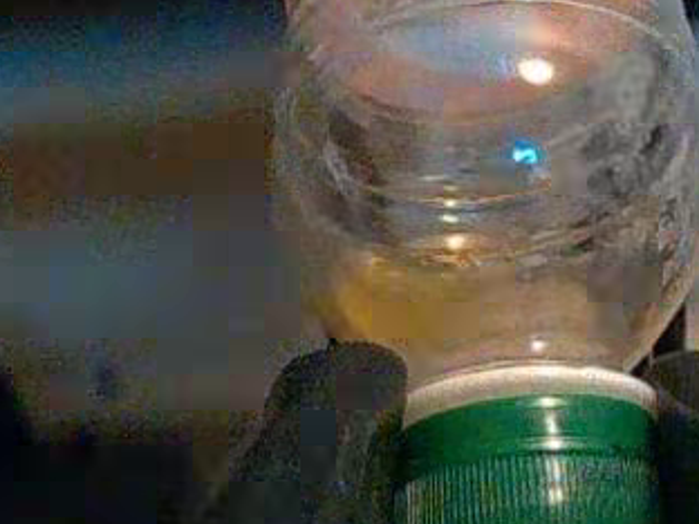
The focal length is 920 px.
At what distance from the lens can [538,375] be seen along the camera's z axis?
0.089 m

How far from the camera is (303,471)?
7.1cm

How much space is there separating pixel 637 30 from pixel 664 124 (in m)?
0.013

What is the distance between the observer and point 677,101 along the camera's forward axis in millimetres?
112

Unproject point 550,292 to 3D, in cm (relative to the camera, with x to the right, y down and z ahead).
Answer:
(2.3, 0.4, 10.5)

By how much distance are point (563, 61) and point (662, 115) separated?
0.014m

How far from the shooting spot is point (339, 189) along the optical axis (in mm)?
117

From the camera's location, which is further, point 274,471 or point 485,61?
point 485,61

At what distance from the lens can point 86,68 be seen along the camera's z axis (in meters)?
0.298

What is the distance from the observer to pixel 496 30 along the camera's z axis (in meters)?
0.111

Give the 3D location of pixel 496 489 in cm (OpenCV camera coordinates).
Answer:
(1.4, 2.1, 8.3)

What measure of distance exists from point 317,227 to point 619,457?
0.052 meters

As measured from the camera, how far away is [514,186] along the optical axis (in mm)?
107

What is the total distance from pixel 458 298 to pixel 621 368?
0.021m

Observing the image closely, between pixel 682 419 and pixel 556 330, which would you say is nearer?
pixel 682 419

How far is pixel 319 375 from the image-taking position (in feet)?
0.287

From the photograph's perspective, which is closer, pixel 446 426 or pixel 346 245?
pixel 446 426

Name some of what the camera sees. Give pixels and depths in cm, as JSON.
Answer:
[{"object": "green cap", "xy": [529, 511], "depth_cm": 8.2}]
